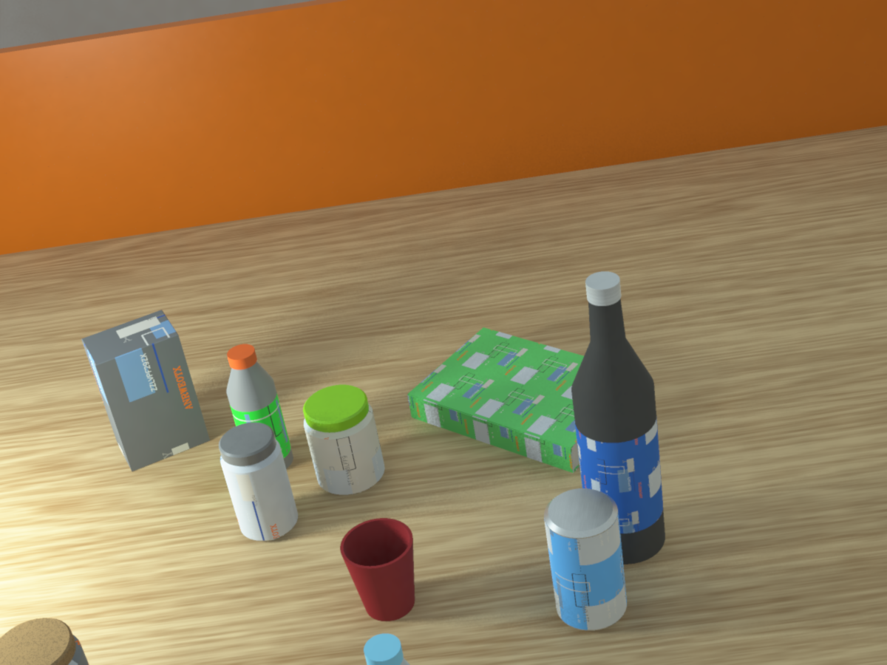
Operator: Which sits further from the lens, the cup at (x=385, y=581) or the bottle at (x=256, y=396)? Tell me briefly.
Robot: It's the bottle.
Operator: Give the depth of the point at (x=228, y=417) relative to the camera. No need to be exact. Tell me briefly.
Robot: Roughly 1.6 m from the viewpoint.
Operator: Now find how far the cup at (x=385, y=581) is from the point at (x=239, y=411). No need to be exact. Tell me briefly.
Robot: The distance is about 0.3 m.
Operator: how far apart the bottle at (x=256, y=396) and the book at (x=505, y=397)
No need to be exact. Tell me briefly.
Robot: About 0.3 m, straight-line.
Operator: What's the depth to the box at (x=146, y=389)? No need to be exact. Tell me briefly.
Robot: About 1.5 m.
